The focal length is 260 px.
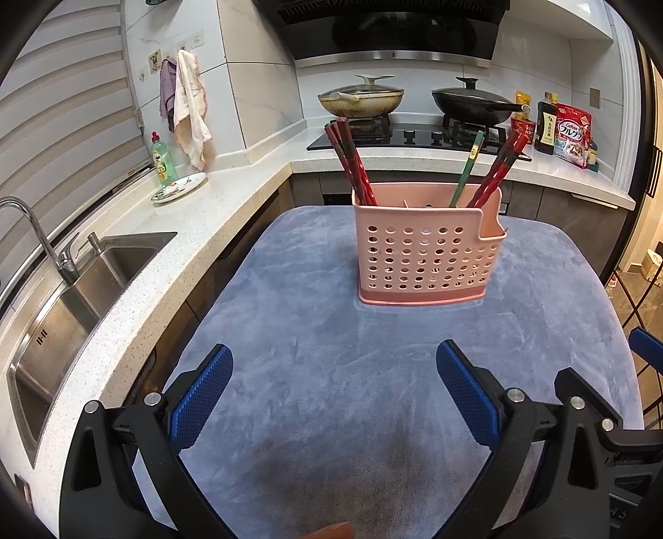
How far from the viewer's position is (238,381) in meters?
0.267

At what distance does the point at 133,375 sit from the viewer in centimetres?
24.5

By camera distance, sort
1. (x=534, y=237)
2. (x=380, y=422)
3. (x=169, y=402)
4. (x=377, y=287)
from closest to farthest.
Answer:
1. (x=169, y=402)
2. (x=380, y=422)
3. (x=377, y=287)
4. (x=534, y=237)

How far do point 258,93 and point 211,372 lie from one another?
92.9 centimetres

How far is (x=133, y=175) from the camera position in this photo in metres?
0.709

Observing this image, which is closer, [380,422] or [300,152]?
[380,422]

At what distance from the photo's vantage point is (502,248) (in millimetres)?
390

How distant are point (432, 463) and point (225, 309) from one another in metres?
0.337

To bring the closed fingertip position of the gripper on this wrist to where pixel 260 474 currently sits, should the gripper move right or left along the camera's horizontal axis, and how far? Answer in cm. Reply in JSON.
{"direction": "left", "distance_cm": 7.0}

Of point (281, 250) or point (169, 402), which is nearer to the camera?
point (169, 402)

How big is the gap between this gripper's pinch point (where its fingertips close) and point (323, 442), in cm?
15.6

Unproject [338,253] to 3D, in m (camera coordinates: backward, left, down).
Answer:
(-0.428, -0.011, -0.027)

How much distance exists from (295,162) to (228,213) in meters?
0.314

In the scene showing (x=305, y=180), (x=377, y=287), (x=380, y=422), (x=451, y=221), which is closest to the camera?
(x=380, y=422)

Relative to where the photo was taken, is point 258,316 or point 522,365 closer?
point 522,365

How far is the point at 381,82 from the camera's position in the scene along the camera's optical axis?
3.066ft

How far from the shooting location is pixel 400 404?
0.753 ft

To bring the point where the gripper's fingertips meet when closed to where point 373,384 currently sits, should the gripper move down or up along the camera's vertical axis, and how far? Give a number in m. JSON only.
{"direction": "down", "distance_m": 0.089}

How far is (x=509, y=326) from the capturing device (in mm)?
273

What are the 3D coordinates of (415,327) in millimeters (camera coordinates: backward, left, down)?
(-301, -104, 73)

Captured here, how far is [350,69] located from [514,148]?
1.104 metres

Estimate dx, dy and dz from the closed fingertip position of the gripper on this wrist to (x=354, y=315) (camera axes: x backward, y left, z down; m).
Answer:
(-0.196, -0.030, 0.025)

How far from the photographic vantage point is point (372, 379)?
10.07 inches

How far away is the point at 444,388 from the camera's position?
23.5 cm

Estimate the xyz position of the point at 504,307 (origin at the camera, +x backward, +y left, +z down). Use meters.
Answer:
(-0.298, -0.244, 0.054)

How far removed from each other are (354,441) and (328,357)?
0.105 metres

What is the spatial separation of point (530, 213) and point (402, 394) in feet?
2.460
